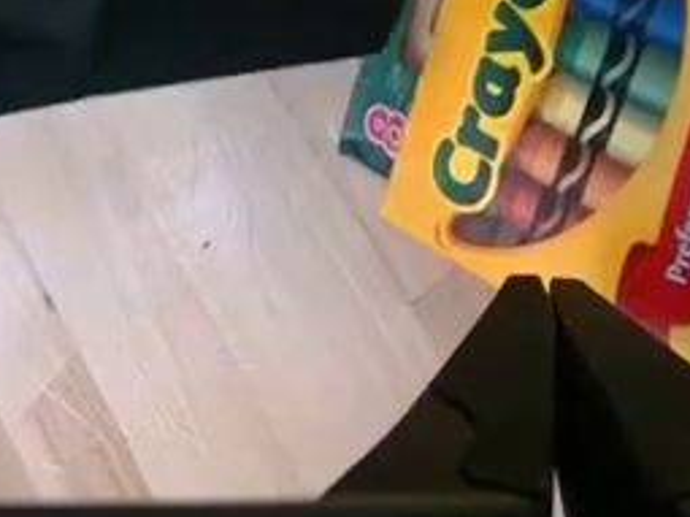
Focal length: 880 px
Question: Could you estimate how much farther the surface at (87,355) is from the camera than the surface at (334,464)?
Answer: The front-to-back separation from the surface at (334,464) back to the surface at (87,355) is 4.9 cm.

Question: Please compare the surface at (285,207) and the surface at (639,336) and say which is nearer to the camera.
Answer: Comparing how far the surface at (285,207) and the surface at (639,336) are from the camera, the nearer is the surface at (639,336).

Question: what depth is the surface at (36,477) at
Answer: The distance from the camera to the surface at (36,477) is 24.9 cm.

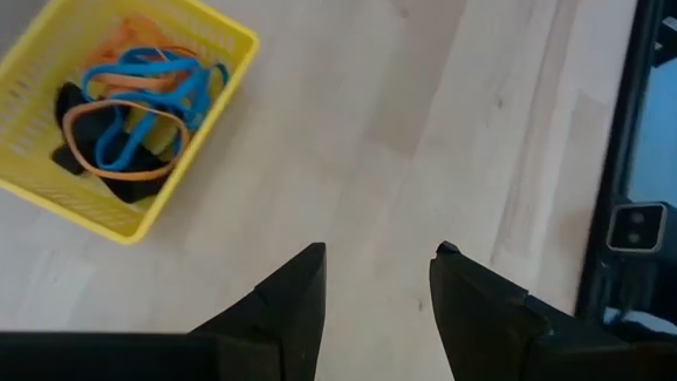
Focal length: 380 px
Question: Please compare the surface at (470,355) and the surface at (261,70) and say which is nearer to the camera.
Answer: Comparing how far the surface at (470,355) and the surface at (261,70) are from the camera, the nearer is the surface at (470,355).

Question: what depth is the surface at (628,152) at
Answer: The distance from the camera to the surface at (628,152) is 36.7 cm.

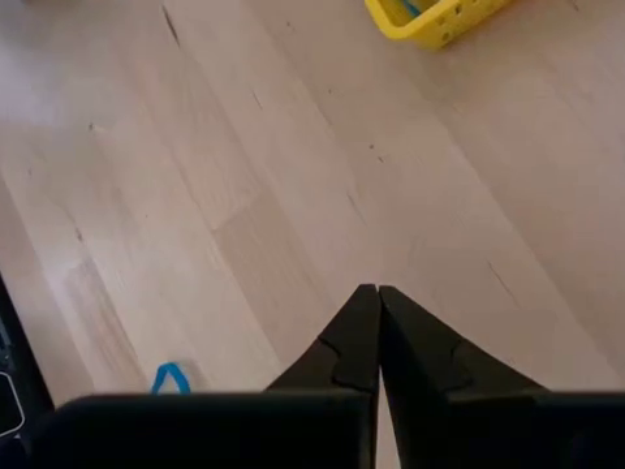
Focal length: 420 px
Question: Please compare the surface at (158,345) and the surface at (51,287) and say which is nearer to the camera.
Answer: Comparing how far the surface at (158,345) and the surface at (51,287) are from the camera, the nearer is the surface at (158,345).

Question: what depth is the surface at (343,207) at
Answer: The distance from the camera to the surface at (343,207) is 22.0 cm.

